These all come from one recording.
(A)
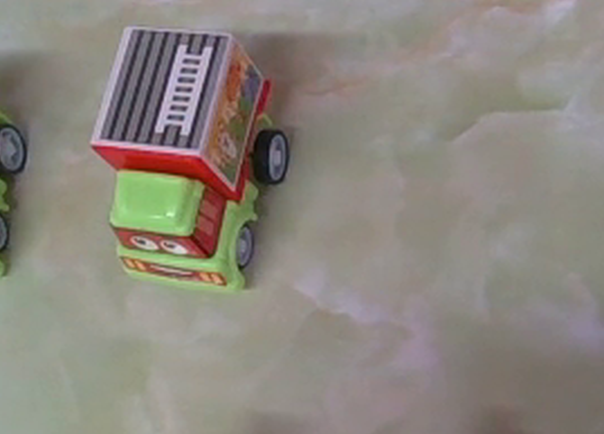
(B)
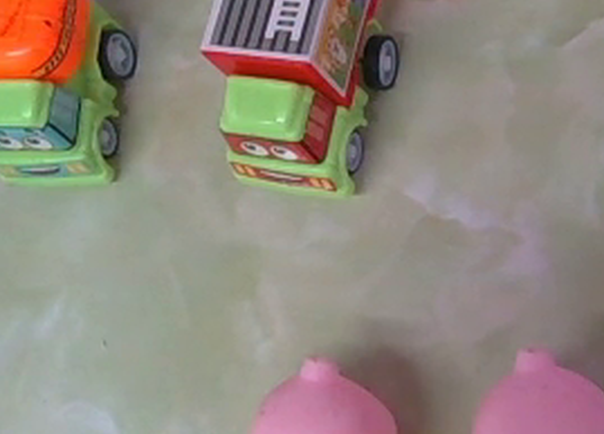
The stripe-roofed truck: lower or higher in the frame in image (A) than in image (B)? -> Lower.
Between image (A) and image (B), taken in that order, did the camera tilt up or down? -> Down.
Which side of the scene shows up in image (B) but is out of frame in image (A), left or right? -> Left.
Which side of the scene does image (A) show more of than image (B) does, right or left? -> Right.
